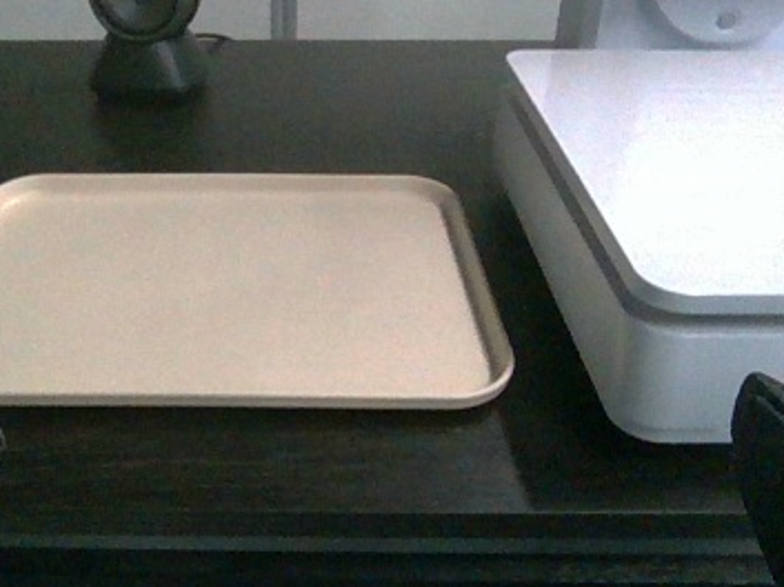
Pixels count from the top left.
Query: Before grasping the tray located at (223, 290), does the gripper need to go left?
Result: yes
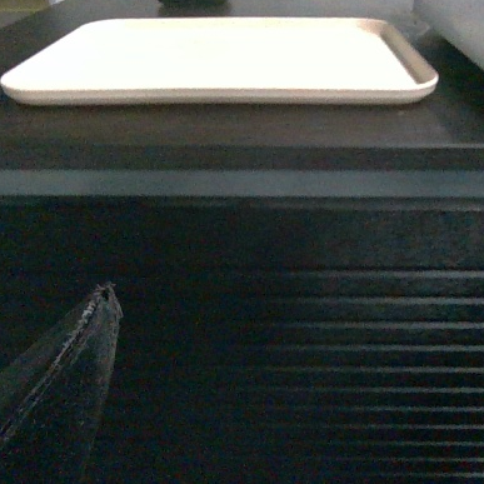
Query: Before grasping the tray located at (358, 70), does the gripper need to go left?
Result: no
